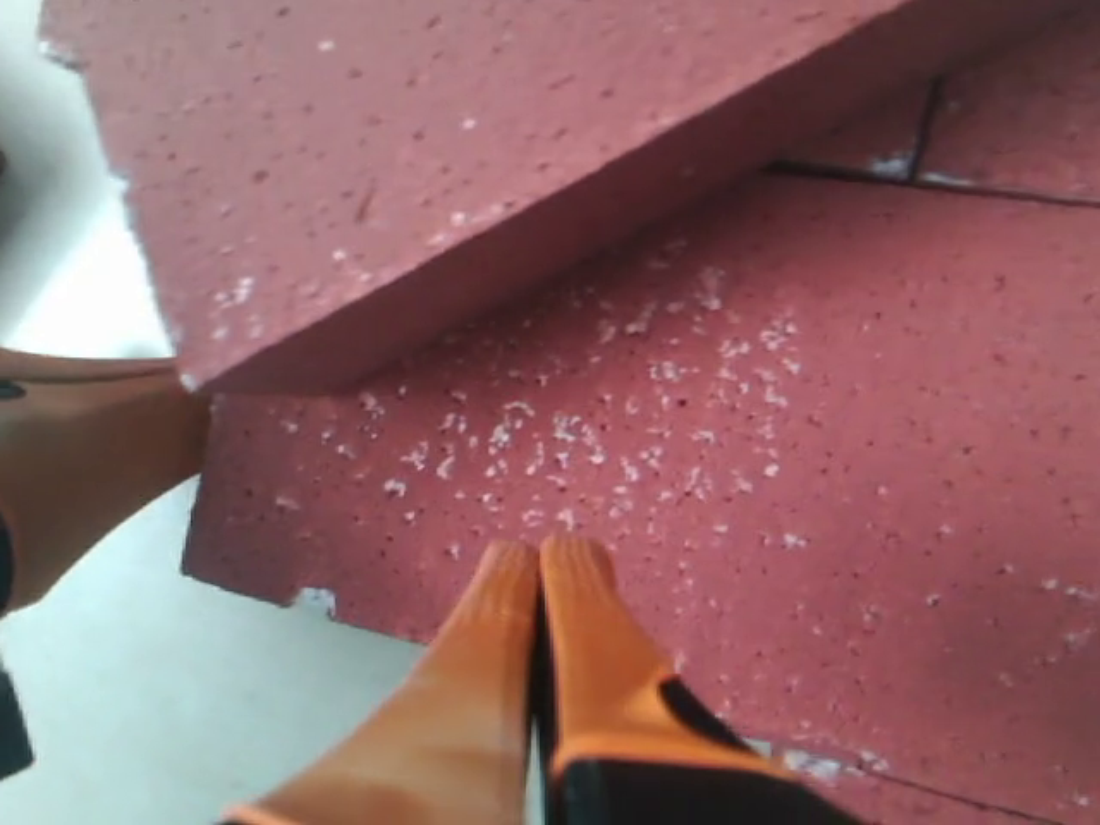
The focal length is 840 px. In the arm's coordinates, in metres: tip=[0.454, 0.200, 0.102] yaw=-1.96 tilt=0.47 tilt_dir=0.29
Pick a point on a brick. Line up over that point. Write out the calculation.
Brick: pixel (356, 172)
Where the gripper would land: (638, 519)
Offset right in the image ≈ -0.044 m
Offset up in the image ≈ 0.068 m
Image right, in the arm's axes = (cos(yaw), sin(yaw)) = (cos(-1.96), sin(-1.96)) = (-0.379, -0.925)
Image up, in the arm's axes = (-sin(yaw), cos(yaw)) = (0.925, -0.379)
Move = offset right × image right + offset up × image up = -0.044 × (-0.379, -0.925) + 0.068 × (0.925, -0.379) = (0.080, 0.015) m
Goal = tip + move = (0.454, 0.200) + (0.080, 0.015) = (0.534, 0.215) m
Length of the move = √(0.080² + 0.015²) = 0.081 m
Lined up already (within 0.02 m)? 0.081 ≥ 0.02, so no
